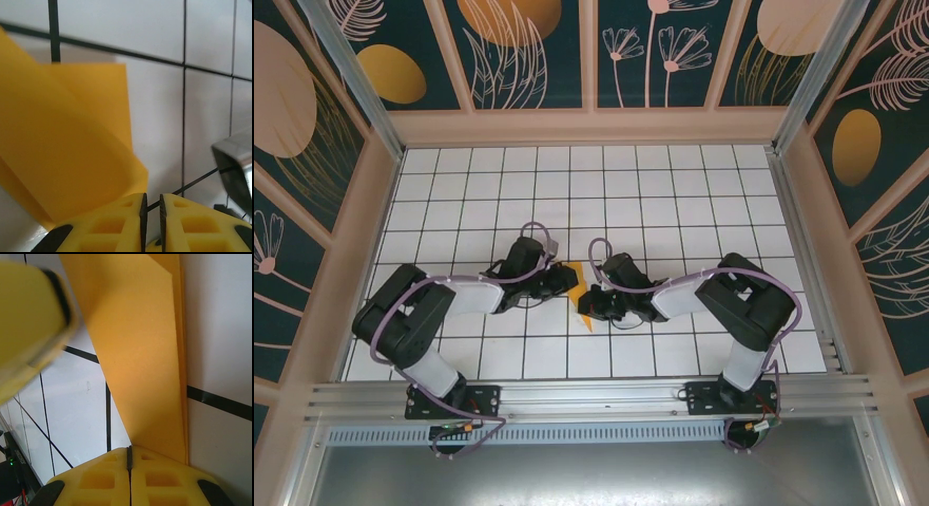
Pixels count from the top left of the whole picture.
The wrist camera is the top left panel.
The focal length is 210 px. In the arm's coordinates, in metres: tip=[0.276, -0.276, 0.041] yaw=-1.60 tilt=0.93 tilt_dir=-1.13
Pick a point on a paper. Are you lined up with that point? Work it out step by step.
Paper: pixel (52, 147)
Going straight down, the gripper lands at: (108, 185)
Error right in the image ≈ -0.034 m
Error up in the image ≈ 0.028 m
Image right, in the arm's axes = (cos(yaw), sin(yaw)) = (cos(-1.60), sin(-1.60)) = (-0.029, -1.000)
Image up, in the arm's axes = (-sin(yaw), cos(yaw)) = (1.000, -0.029)
Move = error right × image right + error up × image up = -0.034 × (-0.029, -1.000) + 0.028 × (1.000, -0.029) = (0.029, 0.033) m
Goal = tip + move = (0.276, -0.276) + (0.029, 0.033) = (0.305, -0.243) m
Length of the move = √(0.029² + 0.033²) = 0.044 m
Lined up (within 0.02 m)? 0.044 ≥ 0.02, so no
